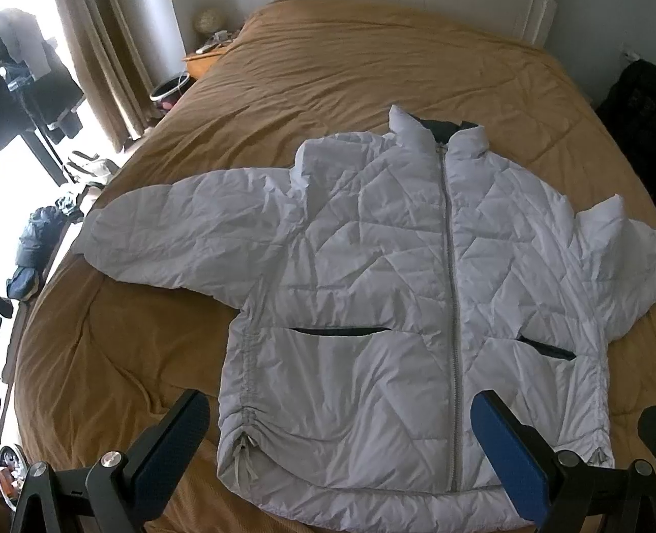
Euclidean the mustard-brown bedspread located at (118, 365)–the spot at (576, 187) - 105.8 cm
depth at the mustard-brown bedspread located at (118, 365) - 41.8 cm
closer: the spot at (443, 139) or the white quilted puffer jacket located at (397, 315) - The white quilted puffer jacket located at (397, 315)
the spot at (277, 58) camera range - 96.3 cm
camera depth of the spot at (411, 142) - 62.3 cm
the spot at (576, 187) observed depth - 58.8 cm
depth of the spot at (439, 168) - 60.0 cm
